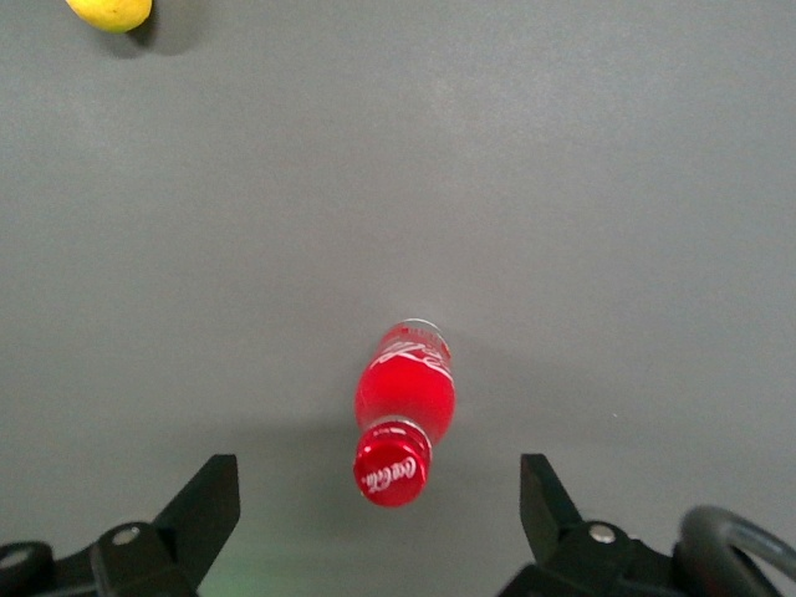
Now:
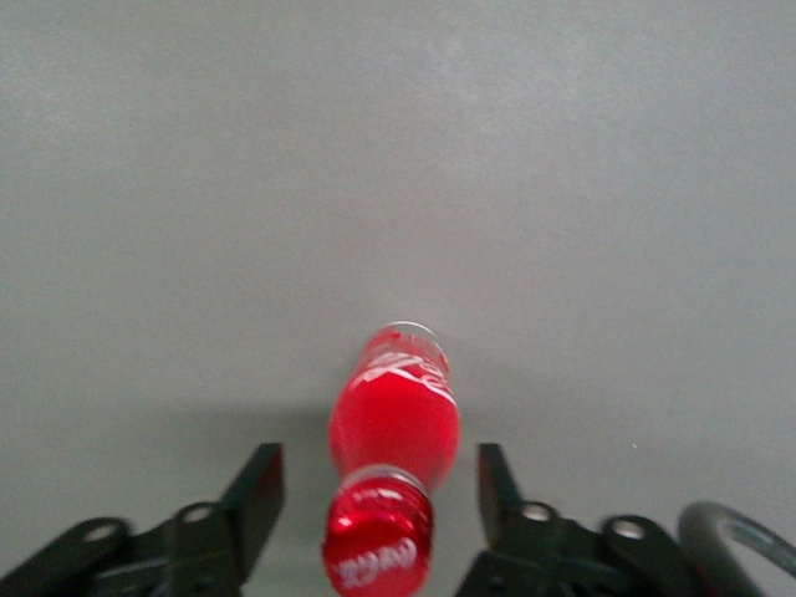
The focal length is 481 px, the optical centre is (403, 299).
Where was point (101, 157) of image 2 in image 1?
[154, 195]
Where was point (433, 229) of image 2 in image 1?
[430, 240]
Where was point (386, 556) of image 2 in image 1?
[396, 469]
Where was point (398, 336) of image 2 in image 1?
[407, 330]
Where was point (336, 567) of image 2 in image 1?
[364, 479]
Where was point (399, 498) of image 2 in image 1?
[404, 433]
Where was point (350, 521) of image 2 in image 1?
[370, 448]
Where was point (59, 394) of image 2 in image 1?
[128, 393]
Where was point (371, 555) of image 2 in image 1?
[386, 469]
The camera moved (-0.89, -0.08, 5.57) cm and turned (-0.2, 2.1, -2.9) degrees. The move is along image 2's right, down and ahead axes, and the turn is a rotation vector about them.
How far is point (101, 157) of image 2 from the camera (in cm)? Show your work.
Match in image 1: (154, 195)
Lens distortion: small
Without the rotation = (154, 195) rotated by (0.2, -2.1, 2.9) degrees = (137, 178)
Shift in x = 137 - 101 = 36 px
Pixels from centre = 137 - 403 = -266 px
Depth = (focal length * move right - pixels from centre * move ahead) / shift = (481 * (-0.89) - (-266) * 5.57) / 36 = (-428.09 - (-1481.62)) / 36 = 1053.53 / 36 = 29.3 cm
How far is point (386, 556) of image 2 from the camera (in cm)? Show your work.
Match in image 1: (396, 469)
Lens distortion: small
Without the rotation = (396, 469) rotated by (0.2, -2.1, 2.9) degrees = (370, 466)
Shift in y = 466 - 556 = -90 px
Pixels from centre = 466 - 299 = 167 px
Depth = (focal length * move down - pixels from centre * move ahead) / shift = (481 * (-0.08) - 167 * 5.57) / (-90) = (-38.48 - 930.19) / (-90) = -968.67 / (-90) = 10.8 cm
